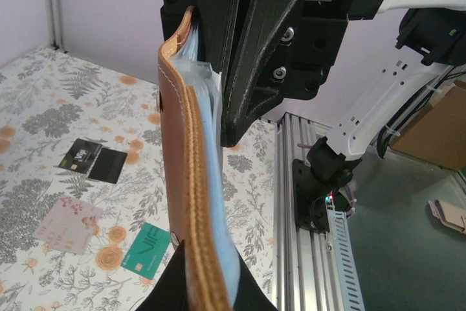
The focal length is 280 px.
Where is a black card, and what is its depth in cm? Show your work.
Position in the image: (105, 172)
Opposite edges: (96, 161), (120, 170)
Apparent span = √((120 − 96)² + (170 − 161)²) = 26 px
Actual span ≈ 4.9 cm
Distance from the camera = focal length × actual span ÷ apparent span = 280 × 4.9 ÷ 26 = 52.8 cm
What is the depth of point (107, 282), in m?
0.401
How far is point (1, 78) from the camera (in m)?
0.644
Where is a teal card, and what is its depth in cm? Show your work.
Position in the image: (143, 258)
Opposite edges: (136, 272), (157, 227)
Apparent span = √((157 − 136)² + (272 − 227)²) = 50 px
Actual span ≈ 8.0 cm
Distance from the camera = focal length × actual span ÷ apparent span = 280 × 8.0 ÷ 50 = 44.8 cm
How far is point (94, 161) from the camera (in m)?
0.548
